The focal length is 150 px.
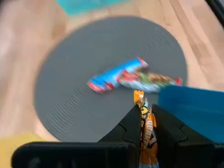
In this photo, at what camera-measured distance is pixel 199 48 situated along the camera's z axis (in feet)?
1.106

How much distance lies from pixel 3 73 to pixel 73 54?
20.6cm

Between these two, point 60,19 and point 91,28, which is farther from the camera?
point 60,19

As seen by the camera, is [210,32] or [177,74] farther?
[210,32]

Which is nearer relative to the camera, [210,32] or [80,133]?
[80,133]

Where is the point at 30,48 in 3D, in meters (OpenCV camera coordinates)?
(-0.244, -0.106, 0.476)

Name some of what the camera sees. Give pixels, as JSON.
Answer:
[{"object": "orange-wrapped granola bar", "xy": [138, 99]}]

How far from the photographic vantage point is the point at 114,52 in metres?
0.391

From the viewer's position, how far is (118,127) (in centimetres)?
7.0

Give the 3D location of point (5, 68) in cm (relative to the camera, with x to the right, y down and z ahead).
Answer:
(-30.3, -4.4, 45.8)

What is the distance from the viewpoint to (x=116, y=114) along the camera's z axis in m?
0.307

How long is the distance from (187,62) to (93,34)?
0.268m

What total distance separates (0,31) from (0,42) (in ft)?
0.184

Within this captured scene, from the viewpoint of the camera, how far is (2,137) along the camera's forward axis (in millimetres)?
347

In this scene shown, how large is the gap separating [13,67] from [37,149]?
49.0 cm

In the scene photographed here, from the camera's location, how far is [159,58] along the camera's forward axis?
1.143 feet

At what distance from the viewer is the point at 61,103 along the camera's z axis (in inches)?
13.89

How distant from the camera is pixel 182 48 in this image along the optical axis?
347 mm
